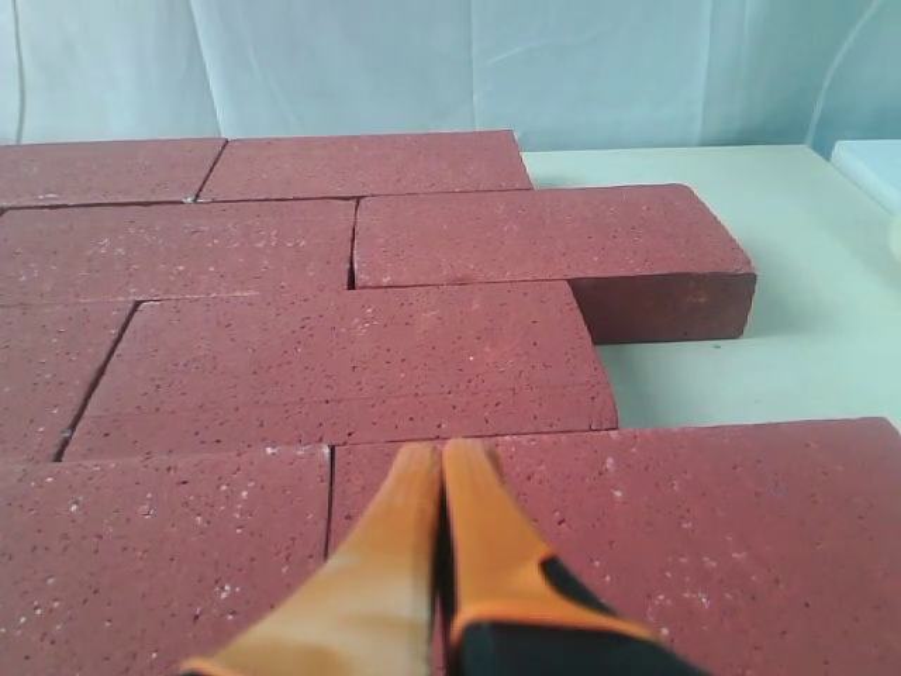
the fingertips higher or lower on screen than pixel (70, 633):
higher
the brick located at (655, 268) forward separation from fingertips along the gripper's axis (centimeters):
28.2
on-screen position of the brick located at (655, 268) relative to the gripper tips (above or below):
above
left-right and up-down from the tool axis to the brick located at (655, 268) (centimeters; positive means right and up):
12.3, -4.7
